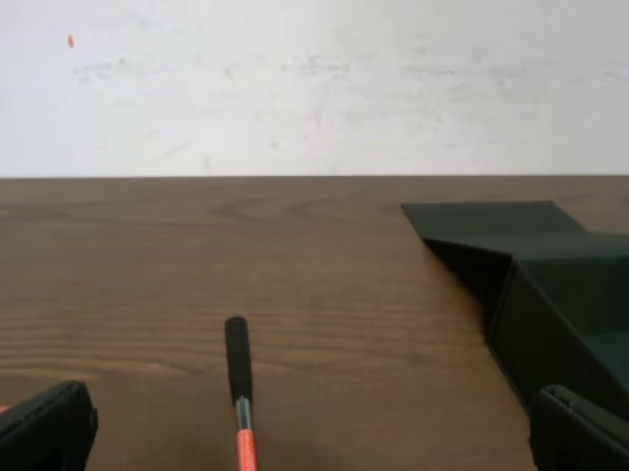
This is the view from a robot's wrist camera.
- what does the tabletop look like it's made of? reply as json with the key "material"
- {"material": "wood"}
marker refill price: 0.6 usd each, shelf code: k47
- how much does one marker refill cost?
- 0.6 usd
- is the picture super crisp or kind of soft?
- it's kind of soft, with fine details looking a bit blurry.
- How far apart are the jaw tips and the spot at 238,388? Answer in a sentence.
- The spot at 238,388 is 21.8 centimeters away.
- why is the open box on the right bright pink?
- it isn't pink, the open box on the right is a very dark, greenish black.
